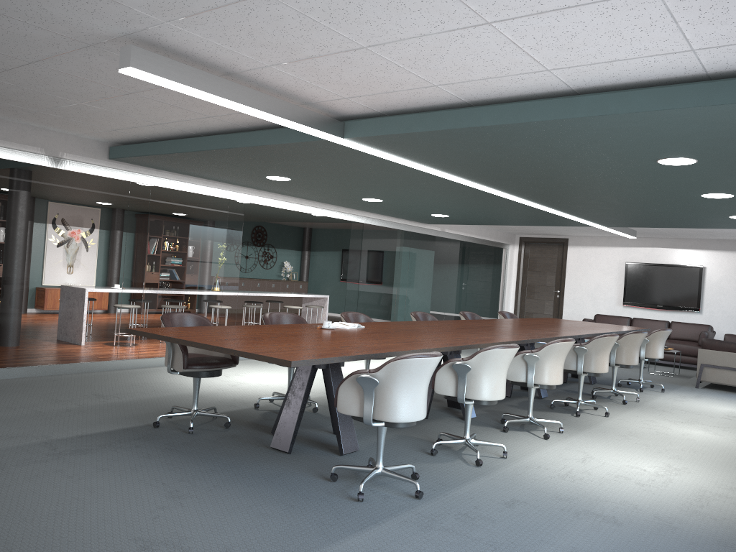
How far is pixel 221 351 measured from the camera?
10.8 feet

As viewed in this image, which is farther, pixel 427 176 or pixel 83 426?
pixel 427 176

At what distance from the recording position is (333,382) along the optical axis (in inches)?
159

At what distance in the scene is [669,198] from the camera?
5781mm

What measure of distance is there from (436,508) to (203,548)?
46.7 inches

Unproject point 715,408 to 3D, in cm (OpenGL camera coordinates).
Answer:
(366, -140, -672)

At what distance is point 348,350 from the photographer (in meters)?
3.56

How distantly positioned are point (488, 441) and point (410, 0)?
9.34ft

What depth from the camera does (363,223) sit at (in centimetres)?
938

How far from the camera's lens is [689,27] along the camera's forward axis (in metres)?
2.48

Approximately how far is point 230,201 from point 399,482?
184 inches

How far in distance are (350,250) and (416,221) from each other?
1560 millimetres

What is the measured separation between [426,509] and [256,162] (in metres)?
3.46

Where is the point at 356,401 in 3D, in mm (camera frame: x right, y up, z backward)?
(-61, -648, -3295)

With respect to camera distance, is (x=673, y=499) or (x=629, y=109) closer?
(x=629, y=109)

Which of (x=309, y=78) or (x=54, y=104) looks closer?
(x=309, y=78)

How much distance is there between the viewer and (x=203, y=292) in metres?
7.14

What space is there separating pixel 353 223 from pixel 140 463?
6044mm

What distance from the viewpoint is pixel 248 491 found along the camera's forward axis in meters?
3.22

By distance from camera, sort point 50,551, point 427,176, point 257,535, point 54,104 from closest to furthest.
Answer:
1. point 50,551
2. point 257,535
3. point 54,104
4. point 427,176

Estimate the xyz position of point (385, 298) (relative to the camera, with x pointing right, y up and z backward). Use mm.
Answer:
(274, -353, -9928)

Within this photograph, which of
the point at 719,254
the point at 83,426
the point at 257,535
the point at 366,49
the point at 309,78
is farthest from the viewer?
the point at 719,254

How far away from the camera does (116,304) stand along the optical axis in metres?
6.30
